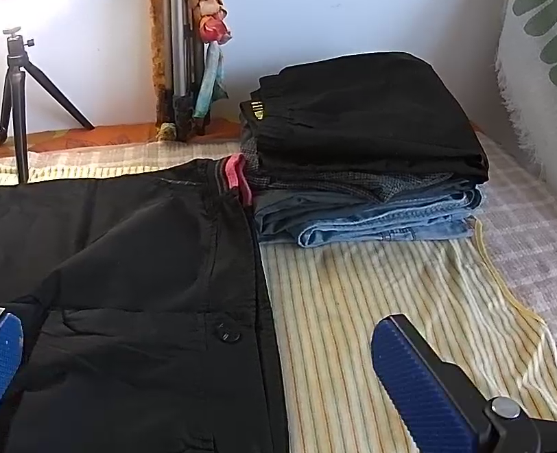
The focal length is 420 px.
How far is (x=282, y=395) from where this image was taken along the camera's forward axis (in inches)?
11.98

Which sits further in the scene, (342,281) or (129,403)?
(342,281)

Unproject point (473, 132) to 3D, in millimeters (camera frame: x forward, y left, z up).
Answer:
(429, -221, 98)

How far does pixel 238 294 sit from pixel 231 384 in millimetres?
89

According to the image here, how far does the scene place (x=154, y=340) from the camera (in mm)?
327

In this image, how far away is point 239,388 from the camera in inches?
12.00

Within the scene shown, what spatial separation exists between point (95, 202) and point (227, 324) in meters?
0.24

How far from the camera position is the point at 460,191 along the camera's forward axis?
0.45m

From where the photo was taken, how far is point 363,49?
26.27 inches

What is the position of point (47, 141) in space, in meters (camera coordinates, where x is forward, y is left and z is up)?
(0.592, 0.364, 0.134)

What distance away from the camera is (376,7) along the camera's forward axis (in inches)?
24.60

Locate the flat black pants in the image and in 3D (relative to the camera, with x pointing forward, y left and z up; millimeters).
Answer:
(123,311), at (345, 131, -75)

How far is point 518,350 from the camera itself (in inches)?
13.68

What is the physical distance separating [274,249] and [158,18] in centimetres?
38.0

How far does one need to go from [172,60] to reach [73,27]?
173 millimetres

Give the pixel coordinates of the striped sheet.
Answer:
(384, 311)

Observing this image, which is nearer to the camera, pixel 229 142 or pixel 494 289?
pixel 494 289

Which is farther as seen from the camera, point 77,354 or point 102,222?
point 102,222

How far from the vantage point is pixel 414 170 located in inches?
16.23
